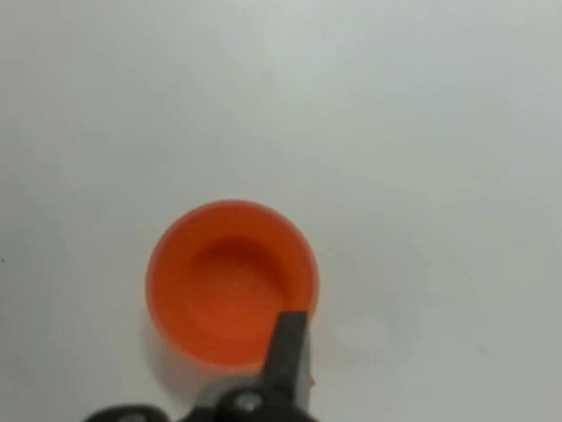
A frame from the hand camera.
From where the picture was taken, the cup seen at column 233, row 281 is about 10.4 inches away.
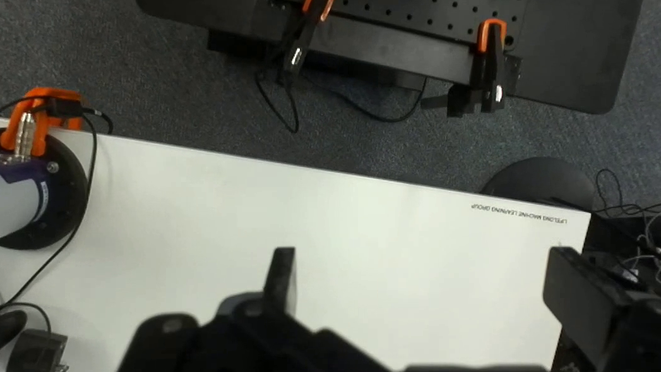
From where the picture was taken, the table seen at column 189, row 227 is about 25.3 inches away.
